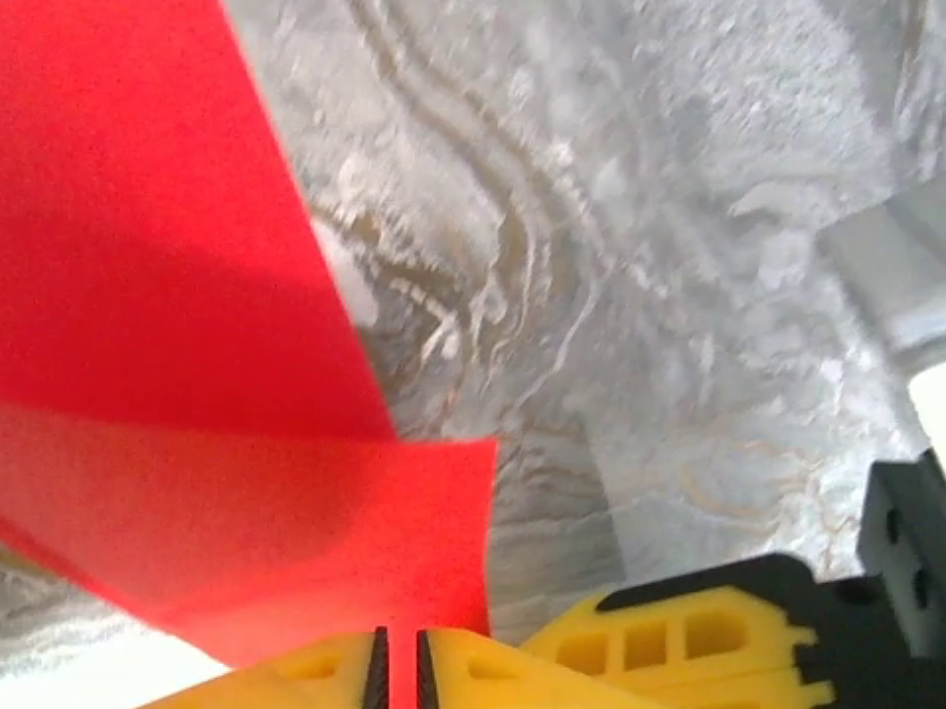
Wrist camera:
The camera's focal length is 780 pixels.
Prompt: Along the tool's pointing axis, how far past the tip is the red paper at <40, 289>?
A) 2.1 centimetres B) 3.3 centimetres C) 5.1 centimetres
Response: A

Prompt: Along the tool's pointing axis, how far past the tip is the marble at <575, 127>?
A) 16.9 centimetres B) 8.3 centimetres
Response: B

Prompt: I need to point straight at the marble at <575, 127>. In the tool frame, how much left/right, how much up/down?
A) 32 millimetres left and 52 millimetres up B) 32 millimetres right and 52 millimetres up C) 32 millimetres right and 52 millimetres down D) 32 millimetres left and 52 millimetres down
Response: B

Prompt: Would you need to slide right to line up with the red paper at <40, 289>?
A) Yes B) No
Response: B

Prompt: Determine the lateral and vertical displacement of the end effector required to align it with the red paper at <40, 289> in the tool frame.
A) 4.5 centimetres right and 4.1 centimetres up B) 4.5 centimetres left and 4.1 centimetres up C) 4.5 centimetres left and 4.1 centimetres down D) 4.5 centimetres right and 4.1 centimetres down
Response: B

